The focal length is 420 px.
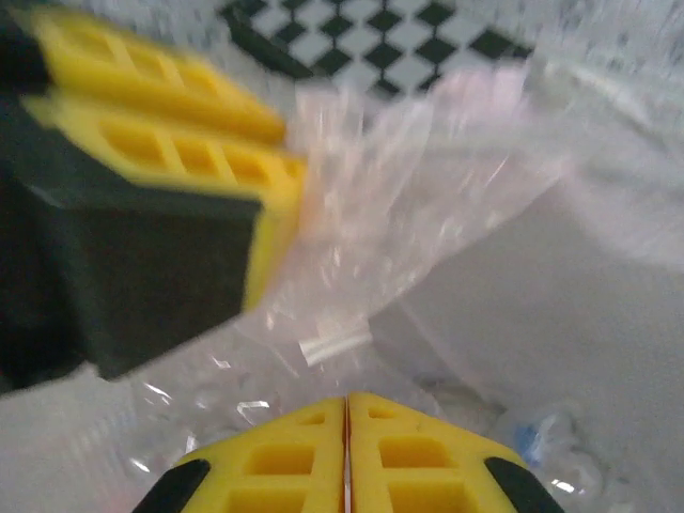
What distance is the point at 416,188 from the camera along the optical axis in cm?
10.2

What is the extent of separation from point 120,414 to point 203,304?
366 mm

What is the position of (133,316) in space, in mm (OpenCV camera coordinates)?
(-41, 12, 81)

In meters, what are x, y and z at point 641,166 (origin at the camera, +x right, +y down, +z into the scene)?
(0.282, -0.086, 0.390)

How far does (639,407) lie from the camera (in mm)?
311

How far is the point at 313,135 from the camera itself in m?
0.106

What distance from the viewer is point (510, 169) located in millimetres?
95

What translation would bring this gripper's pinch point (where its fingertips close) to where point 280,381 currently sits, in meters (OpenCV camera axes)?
(-0.056, 0.074, 0.274)

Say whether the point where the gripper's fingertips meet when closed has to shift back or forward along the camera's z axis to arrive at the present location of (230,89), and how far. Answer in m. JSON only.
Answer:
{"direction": "forward", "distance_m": 0.018}

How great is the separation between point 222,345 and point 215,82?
31.9cm

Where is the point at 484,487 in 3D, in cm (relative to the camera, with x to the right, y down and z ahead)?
(1.9, 3.1, 5.6)

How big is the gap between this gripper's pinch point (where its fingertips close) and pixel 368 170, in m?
0.058

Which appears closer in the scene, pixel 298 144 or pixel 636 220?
pixel 298 144

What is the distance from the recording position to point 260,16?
1.701ft

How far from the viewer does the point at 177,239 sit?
7.2 centimetres

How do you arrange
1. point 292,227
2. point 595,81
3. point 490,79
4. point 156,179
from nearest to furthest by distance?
1. point 156,179
2. point 292,227
3. point 490,79
4. point 595,81

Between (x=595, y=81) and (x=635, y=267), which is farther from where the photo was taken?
(x=595, y=81)

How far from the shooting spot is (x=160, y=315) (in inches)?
3.37

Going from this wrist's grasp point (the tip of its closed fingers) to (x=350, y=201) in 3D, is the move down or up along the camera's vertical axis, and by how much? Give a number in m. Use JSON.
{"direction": "up", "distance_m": 0.049}

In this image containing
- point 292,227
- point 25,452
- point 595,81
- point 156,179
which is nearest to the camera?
point 156,179

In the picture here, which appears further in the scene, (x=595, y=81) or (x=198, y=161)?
(x=595, y=81)

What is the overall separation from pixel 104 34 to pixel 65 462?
0.415 metres

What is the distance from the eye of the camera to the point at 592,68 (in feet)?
1.479

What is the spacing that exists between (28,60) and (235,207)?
0.160ft

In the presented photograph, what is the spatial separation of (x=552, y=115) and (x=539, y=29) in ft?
0.437

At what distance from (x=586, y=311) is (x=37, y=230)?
0.380 metres

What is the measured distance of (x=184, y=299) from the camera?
8.6 centimetres
